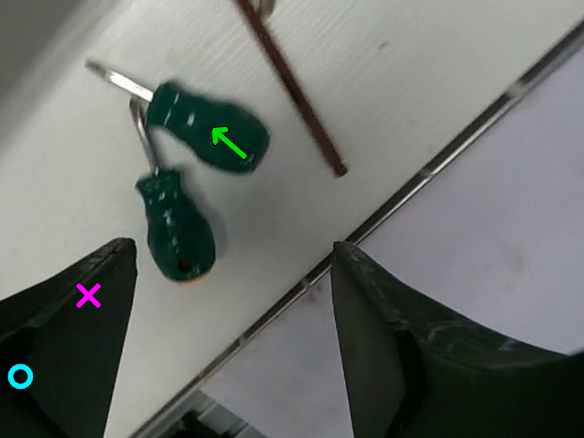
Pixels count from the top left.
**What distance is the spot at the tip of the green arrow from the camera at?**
24.6 cm

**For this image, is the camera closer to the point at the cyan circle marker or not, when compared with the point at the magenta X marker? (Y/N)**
Y

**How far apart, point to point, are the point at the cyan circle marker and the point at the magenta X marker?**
3.1 cm

